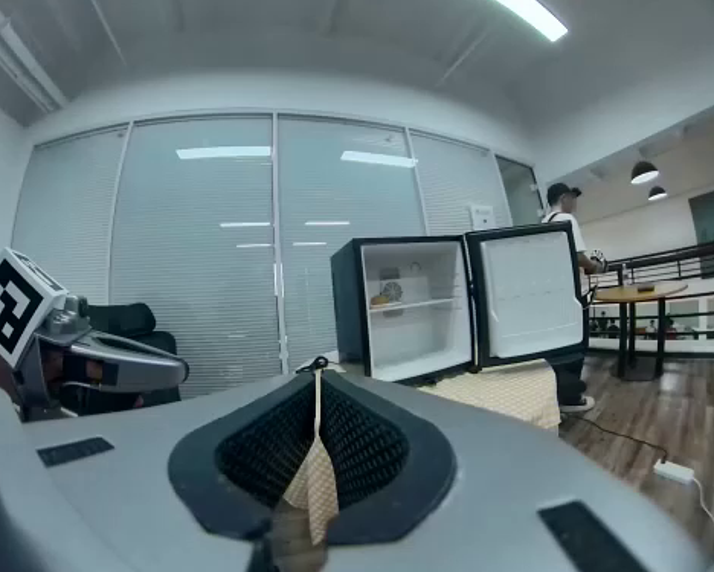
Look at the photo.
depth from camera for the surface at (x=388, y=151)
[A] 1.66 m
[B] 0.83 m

[A] 1.66 m

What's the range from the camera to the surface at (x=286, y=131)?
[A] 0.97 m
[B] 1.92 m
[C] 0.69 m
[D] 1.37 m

[D] 1.37 m

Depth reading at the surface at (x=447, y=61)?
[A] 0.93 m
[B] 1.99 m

[B] 1.99 m

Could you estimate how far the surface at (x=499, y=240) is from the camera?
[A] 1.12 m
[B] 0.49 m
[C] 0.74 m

[C] 0.74 m

